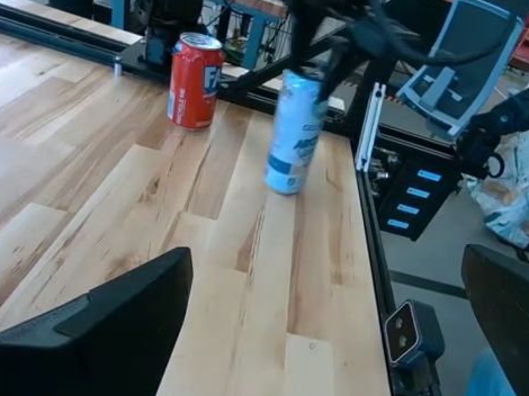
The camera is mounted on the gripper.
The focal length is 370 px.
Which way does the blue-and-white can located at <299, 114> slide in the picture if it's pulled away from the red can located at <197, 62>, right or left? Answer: Right.
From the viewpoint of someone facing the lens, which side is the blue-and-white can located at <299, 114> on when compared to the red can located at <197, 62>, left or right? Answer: Left.
